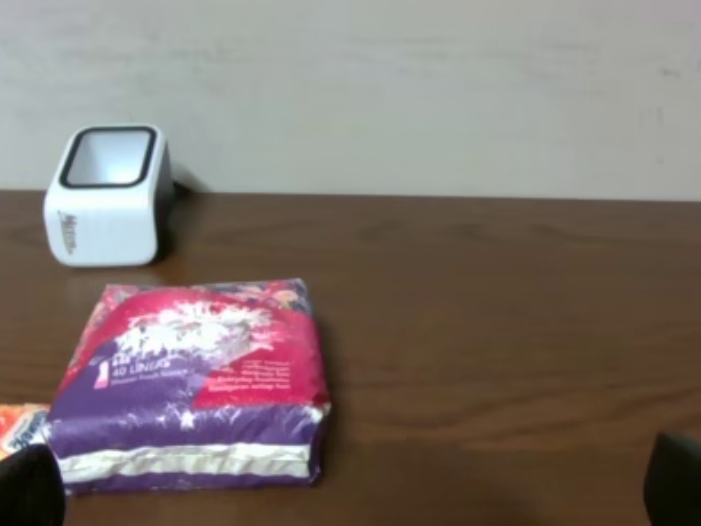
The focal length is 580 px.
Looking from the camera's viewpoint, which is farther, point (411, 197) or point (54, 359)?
point (411, 197)

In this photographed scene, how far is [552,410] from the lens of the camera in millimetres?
333

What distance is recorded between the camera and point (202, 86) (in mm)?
567

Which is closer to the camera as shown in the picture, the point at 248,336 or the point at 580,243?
the point at 248,336

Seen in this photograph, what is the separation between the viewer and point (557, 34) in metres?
0.532

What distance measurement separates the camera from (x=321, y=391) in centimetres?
27.9

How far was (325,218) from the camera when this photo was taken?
1.857ft

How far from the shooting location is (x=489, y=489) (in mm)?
285

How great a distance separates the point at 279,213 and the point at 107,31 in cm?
23.3

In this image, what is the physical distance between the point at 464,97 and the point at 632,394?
32.8cm

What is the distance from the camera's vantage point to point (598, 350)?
38.4cm

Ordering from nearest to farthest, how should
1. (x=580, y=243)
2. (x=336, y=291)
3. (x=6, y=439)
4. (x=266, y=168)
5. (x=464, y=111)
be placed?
1. (x=6, y=439)
2. (x=336, y=291)
3. (x=580, y=243)
4. (x=464, y=111)
5. (x=266, y=168)

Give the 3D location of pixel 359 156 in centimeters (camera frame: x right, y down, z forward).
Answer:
(0.9, -10.9, 59.5)

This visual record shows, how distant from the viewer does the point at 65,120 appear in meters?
0.590

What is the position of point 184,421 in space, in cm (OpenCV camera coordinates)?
(-7.5, 7.2, 25.7)

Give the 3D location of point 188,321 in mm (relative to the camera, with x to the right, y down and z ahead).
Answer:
(-86, 31, 306)

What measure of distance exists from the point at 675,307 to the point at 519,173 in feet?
0.725

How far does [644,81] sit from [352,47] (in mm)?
276

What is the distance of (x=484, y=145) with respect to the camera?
58.5cm

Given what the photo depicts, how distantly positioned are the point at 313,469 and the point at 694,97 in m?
0.511

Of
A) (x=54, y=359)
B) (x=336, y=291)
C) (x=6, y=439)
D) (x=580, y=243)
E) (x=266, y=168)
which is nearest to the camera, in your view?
(x=6, y=439)

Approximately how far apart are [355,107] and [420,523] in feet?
1.344

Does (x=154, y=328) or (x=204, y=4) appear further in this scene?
(x=204, y=4)
